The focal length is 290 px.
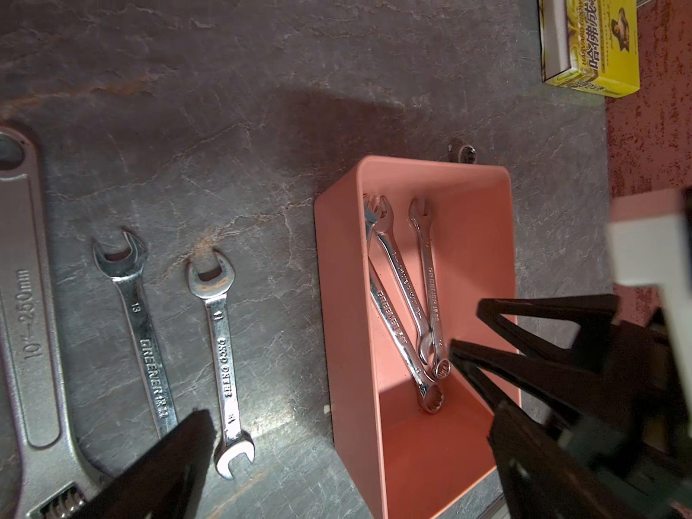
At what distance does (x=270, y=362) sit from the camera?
0.230m

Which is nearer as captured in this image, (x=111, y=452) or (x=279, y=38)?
(x=111, y=452)

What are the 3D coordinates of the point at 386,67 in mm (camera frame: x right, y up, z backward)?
(40, 177, -284)

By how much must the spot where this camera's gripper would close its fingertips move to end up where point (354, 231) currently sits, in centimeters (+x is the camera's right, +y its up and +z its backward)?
(0.3, 6.6, -8.2)

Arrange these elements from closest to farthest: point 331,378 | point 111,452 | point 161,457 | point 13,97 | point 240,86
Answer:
point 161,457 → point 13,97 → point 111,452 → point 240,86 → point 331,378

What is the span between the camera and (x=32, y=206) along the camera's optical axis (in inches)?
6.26

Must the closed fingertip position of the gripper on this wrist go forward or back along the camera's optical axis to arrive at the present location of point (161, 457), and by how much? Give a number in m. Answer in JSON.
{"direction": "back", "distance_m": 0.021}

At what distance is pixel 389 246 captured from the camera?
28.2 cm

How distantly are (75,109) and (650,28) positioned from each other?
86.7 cm

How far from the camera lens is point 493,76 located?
37.0 cm

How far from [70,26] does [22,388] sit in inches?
7.45

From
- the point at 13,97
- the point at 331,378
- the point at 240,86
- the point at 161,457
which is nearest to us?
the point at 161,457

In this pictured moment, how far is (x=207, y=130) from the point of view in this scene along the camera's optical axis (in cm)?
20.6

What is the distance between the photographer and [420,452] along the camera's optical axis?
0.265 m

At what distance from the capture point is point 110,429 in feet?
0.595

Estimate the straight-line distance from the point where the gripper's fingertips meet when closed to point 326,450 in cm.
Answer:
19.2

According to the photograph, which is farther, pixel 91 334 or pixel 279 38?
pixel 279 38

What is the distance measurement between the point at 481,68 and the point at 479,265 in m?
0.247

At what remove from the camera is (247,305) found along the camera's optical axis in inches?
8.68

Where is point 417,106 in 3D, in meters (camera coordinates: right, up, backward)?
(0.076, 0.152, -0.305)

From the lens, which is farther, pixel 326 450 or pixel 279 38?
pixel 326 450

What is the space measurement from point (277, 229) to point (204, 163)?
6.5 cm

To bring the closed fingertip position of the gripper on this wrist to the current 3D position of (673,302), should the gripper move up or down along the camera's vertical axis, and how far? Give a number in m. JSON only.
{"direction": "up", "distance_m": 0.035}

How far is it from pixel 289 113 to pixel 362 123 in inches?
2.79

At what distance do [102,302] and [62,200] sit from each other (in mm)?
59

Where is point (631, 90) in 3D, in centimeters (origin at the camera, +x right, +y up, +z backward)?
(51.8, 28.8, -51.3)

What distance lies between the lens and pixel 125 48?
0.598 ft
